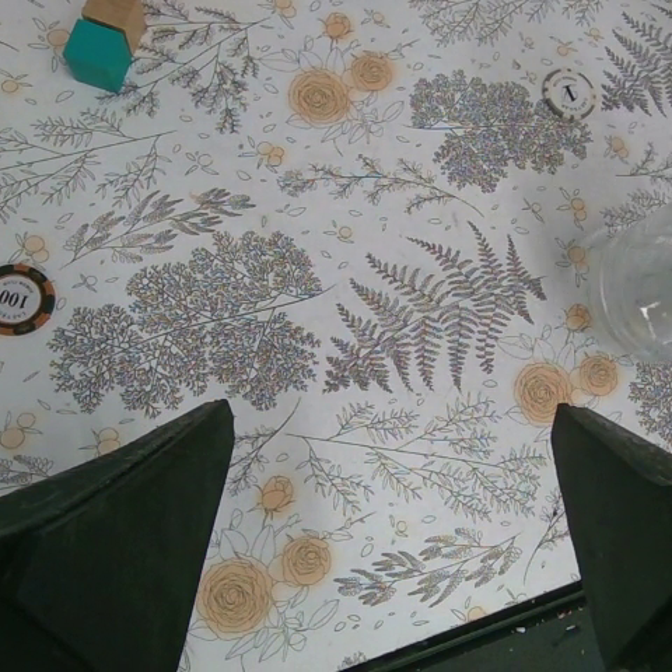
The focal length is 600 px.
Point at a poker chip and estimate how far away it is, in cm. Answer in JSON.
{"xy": [11, 293], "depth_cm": 32.1}
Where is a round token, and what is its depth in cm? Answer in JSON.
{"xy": [569, 91], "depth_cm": 42.6}
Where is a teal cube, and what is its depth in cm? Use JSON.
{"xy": [98, 56], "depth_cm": 33.5}
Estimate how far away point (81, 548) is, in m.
0.078
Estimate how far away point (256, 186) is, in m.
0.365
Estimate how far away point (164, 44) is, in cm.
37.0
